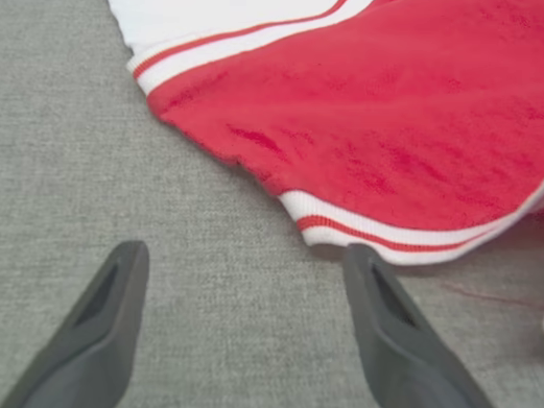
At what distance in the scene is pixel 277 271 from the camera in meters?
0.14

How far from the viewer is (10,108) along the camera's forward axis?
174 millimetres

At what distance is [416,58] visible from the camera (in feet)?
0.64

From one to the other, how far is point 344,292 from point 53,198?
8.6 cm

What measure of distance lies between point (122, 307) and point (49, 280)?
53 mm

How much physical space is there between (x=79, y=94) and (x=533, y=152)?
0.495 ft

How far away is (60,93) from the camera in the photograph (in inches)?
7.14

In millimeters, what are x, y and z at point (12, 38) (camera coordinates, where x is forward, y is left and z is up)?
(208, 106, 68)

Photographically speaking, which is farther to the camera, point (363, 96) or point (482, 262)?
point (363, 96)

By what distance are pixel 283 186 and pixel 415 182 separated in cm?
3.9

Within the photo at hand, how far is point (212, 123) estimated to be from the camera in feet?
0.55

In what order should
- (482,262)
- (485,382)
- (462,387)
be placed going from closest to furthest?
(462,387) → (485,382) → (482,262)

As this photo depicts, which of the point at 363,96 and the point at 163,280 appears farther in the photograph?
the point at 363,96

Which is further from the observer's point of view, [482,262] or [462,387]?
[482,262]

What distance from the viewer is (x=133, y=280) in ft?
0.30

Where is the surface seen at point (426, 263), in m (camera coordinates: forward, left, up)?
(0.141, -0.042, -0.016)

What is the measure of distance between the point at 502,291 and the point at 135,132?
0.12 m

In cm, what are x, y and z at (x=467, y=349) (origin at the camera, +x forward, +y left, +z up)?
(12.6, -4.8, -3.6)

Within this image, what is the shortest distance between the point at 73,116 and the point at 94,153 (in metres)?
0.02

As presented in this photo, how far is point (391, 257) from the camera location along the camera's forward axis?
135mm

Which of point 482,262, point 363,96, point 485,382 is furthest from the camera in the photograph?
point 363,96

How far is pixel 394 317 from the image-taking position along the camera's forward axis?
0.277 feet

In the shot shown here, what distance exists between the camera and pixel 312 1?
9.19 inches
